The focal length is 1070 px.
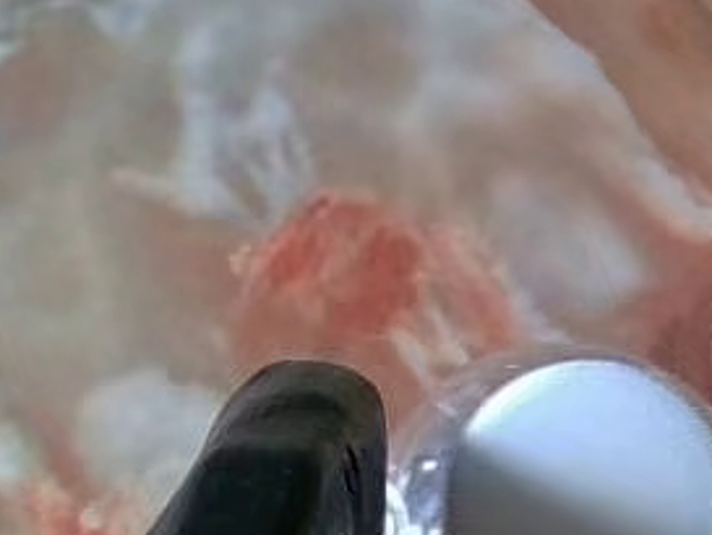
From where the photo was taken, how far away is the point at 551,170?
0.26 meters

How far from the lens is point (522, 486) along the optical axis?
95 millimetres

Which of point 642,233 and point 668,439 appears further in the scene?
point 642,233

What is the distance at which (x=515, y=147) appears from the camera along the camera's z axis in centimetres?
25.8

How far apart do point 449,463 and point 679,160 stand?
0.18 meters

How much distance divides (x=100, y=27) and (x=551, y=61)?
113 millimetres

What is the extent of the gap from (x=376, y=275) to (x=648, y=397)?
0.15 meters

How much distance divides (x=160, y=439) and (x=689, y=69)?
154 mm

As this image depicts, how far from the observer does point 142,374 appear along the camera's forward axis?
0.25 metres

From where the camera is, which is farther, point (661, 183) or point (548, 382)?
point (661, 183)

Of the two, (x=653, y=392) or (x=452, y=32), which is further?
(x=452, y=32)

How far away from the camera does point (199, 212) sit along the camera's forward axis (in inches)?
10.36

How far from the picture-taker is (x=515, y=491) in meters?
0.10

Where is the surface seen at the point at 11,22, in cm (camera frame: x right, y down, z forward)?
(-8.5, -6.1, 28.7)

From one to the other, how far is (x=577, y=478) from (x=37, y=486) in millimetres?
179

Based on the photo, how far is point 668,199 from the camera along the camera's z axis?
0.816 feet

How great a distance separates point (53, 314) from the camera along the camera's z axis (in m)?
0.26

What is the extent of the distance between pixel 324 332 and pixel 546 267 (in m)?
0.05

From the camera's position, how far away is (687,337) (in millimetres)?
237

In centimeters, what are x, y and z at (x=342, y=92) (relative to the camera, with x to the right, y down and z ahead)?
(-0.2, -4.2, 26.9)

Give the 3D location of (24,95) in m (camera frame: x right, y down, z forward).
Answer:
(-0.080, -0.042, 0.279)
